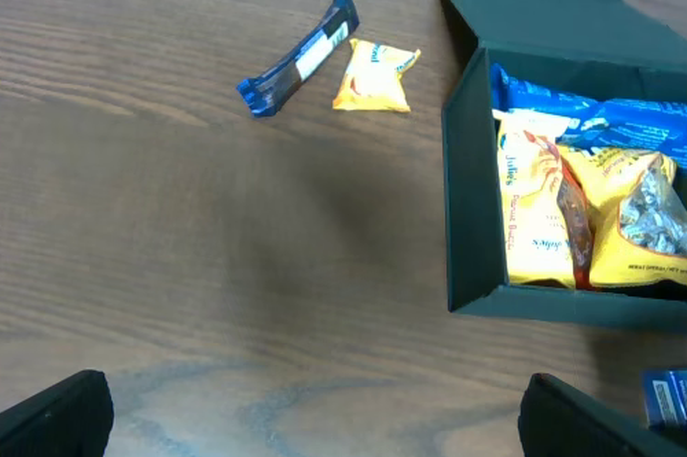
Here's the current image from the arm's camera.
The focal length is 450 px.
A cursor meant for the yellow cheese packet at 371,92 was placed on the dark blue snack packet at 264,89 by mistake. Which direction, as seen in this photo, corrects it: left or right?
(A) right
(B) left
(A)
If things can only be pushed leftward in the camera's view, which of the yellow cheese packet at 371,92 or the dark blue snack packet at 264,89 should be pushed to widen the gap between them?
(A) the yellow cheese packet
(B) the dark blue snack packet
(B)
